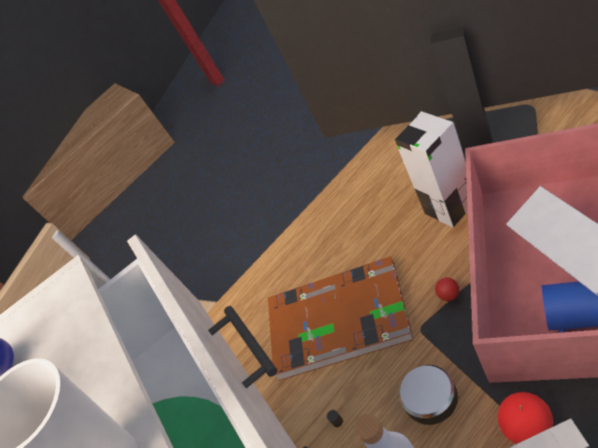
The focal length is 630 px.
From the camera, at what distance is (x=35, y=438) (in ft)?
1.37

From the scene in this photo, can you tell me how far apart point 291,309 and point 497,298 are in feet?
1.19

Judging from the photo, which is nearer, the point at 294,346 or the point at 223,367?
the point at 223,367

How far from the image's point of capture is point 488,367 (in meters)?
0.91

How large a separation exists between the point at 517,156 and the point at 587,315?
1.051ft

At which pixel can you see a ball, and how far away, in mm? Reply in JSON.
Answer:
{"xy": [447, 289], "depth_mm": 1032}

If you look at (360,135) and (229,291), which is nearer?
(229,291)

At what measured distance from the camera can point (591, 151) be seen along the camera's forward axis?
1.05m

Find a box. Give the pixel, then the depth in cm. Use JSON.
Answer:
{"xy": [435, 167], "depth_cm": 104.7}

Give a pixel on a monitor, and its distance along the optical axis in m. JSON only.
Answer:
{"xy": [434, 60], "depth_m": 1.112}

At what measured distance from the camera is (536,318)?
3.199 feet

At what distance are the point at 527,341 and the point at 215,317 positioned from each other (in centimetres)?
62.4

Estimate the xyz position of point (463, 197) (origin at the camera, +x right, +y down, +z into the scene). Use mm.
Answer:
(297, -48, 1136)

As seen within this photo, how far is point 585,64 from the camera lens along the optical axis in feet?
3.50

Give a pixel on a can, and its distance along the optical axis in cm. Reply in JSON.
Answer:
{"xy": [428, 395], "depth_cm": 93.5}

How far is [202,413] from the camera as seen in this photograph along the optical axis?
2.264 ft

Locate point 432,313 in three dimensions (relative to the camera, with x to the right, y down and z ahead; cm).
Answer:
(22.4, 15.0, 106.0)

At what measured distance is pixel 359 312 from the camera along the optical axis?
1094 millimetres

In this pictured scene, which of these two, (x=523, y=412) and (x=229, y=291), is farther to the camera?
(x=229, y=291)

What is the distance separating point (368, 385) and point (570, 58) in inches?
25.28

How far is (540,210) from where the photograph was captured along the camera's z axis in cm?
96.5
